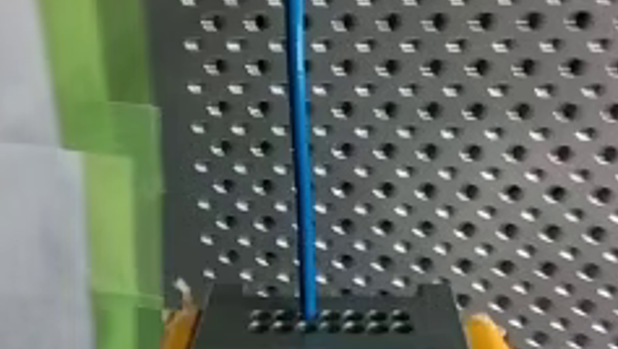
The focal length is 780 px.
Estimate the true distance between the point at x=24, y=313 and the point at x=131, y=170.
~4.7in
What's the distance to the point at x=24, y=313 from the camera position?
~17.5in
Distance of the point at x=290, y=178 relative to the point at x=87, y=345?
~6.4in
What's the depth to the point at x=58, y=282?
~17.0in
